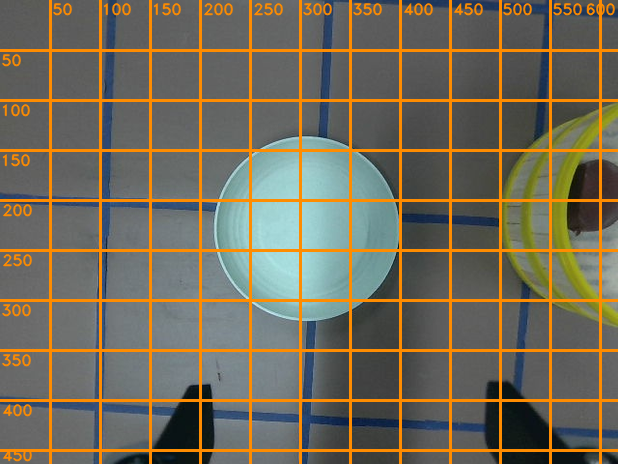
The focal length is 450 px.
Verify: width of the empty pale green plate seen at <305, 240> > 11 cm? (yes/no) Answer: Yes
